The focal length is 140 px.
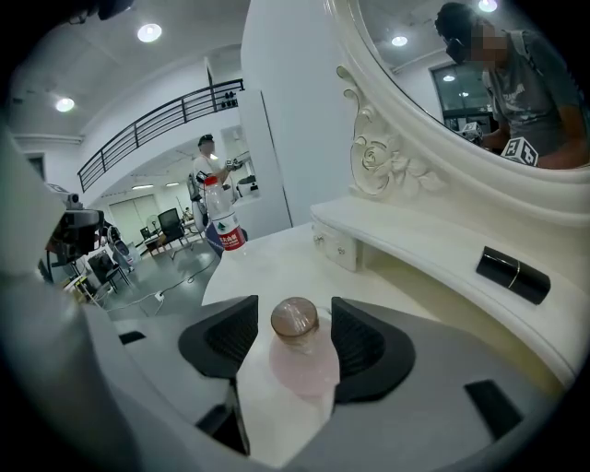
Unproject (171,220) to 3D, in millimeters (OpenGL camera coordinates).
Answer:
(-2690, 241, -2401)

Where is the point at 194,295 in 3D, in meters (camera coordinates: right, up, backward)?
(-1.192, -0.747, -1.348)

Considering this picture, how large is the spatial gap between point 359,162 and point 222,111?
375.0cm

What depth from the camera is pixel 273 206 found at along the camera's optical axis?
1479 millimetres

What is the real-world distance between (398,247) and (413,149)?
16.2cm

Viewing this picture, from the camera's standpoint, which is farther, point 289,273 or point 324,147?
point 324,147

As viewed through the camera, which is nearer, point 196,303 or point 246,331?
point 246,331

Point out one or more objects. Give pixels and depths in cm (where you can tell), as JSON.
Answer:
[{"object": "black tube", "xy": [512, 274]}, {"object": "water bottle", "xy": [225, 223]}, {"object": "small container", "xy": [297, 354]}, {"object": "white vanity table", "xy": [276, 263], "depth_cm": 31.8}]

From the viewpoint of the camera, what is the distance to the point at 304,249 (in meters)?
0.347

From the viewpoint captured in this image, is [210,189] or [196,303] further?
[196,303]

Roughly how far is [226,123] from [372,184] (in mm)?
3655

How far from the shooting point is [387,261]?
23.3 centimetres

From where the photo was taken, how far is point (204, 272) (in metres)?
1.760

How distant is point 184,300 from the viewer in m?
1.278

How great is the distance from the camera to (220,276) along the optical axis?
309 mm

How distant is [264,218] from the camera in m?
1.504

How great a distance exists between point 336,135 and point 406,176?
0.782ft

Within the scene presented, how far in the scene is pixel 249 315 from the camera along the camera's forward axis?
0.250 ft
